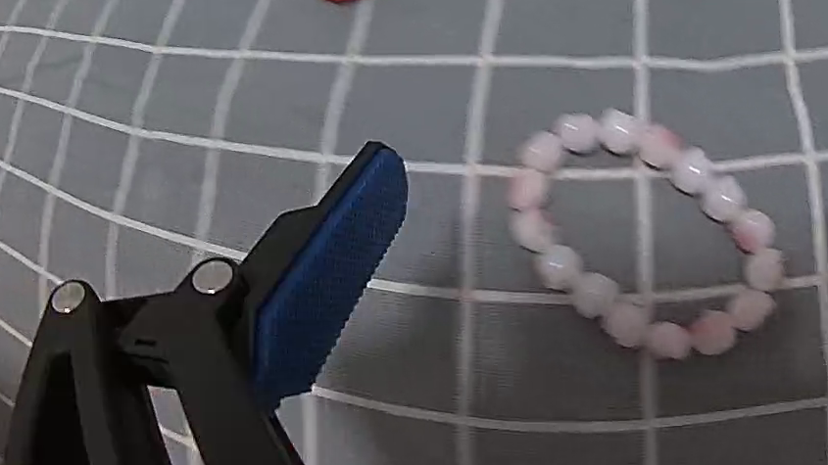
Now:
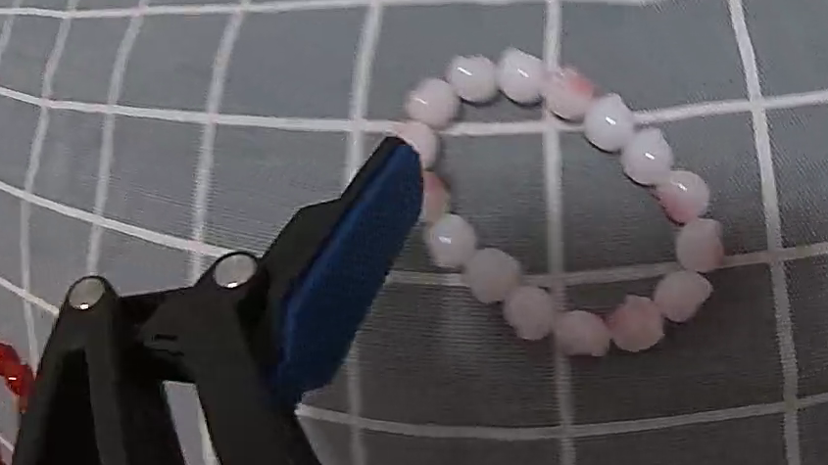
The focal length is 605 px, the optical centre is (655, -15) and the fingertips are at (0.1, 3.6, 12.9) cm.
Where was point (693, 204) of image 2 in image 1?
[761, 237]
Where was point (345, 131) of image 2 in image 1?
[461, 174]
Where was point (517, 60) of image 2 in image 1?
[616, 118]
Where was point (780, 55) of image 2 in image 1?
out of view
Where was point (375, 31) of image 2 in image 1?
[485, 88]
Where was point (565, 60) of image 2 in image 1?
[655, 118]
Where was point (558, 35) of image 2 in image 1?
[647, 97]
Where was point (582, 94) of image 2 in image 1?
[671, 147]
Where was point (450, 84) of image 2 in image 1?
[558, 137]
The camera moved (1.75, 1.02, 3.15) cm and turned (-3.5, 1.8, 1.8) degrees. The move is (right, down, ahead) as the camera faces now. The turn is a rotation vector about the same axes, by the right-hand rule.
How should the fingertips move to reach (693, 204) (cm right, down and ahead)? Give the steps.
In image 1: (761, 237)
Lens distortion: too large to triangulate
Estimated depth ≈ 12.6 cm
Right of the camera ≈ 0.8 cm
Down from the camera ≈ 4.8 cm
Offset = (right, down, depth) - fingertips = (0.8, 4.8, 12.6) - (0.1, 3.6, 12.9) = (0.7, 1.2, -0.3) cm
Is that point where the fingertips would close? maybe
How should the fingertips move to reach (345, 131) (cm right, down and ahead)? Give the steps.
In image 1: (461, 174)
Lens distortion: too large to triangulate
Estimated depth ≈ 13.6 cm
Right of the camera ≈ -7.9 cm
Down from the camera ≈ 3.7 cm
Offset = (right, down, depth) - fingertips = (-7.9, 3.7, 13.6) - (0.1, 3.6, 12.9) = (-8.0, 0.1, 0.7) cm
Is that point where the fingertips would close? no
